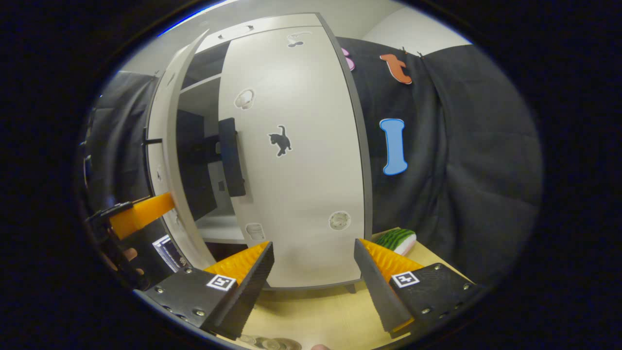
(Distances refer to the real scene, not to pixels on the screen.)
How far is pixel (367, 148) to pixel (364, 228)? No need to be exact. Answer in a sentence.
In the real scene, pixel (367, 148) and pixel (364, 228) are separated by 18 centimetres, point to point.

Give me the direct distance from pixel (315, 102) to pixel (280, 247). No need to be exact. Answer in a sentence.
The straight-line distance between pixel (315, 102) and pixel (280, 247) is 33 centimetres.

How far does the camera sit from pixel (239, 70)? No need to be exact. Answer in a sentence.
By my estimate, pixel (239, 70) is 22 centimetres from the camera.

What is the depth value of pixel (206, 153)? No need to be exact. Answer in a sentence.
Seen from the camera, pixel (206, 153) lies at a depth of 55 centimetres.

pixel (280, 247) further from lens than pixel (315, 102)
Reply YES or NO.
YES

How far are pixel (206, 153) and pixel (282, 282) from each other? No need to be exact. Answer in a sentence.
The distance separating pixel (206, 153) and pixel (282, 282) is roughly 62 centimetres.

